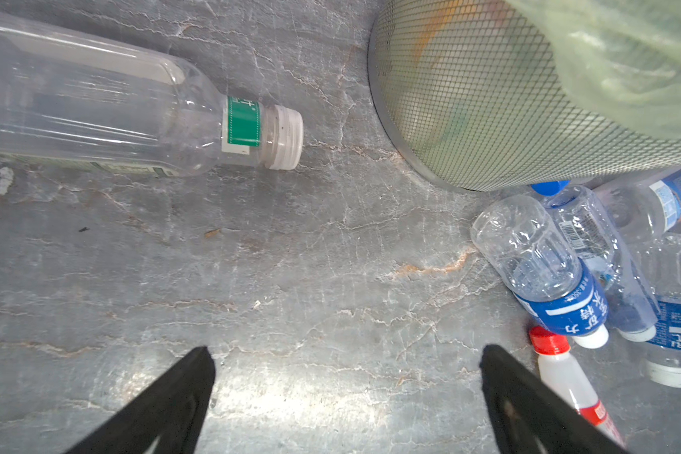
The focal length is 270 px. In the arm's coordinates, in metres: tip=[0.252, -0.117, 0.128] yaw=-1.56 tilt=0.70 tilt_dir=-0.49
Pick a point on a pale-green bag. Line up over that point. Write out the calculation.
Pale-green bag: at (621, 49)
Going straight down, the gripper lands at: (279, 303)
Error right in the picture: about 0.081 m
Error up in the picture: about 0.098 m
Picture right, in the arm's axes = (cos(yaw), sin(yaw)) = (cos(-1.56), sin(-1.56)) = (0.011, -1.000)
Picture up, in the arm's axes = (-sin(yaw), cos(yaw)) = (1.000, 0.011)
Move = error right * picture right + error up * picture up = 0.081 * (0.011, -1.000) + 0.098 * (1.000, 0.011) = (0.099, -0.080) m
Target = tip + move = (0.252, -0.117) + (0.099, -0.080) = (0.351, -0.197) m
Distance to move = sqrt(0.099^2 + (-0.080)^2) = 0.127 m
Already lined up (within 0.02 m)? 0.127 >= 0.02, so no
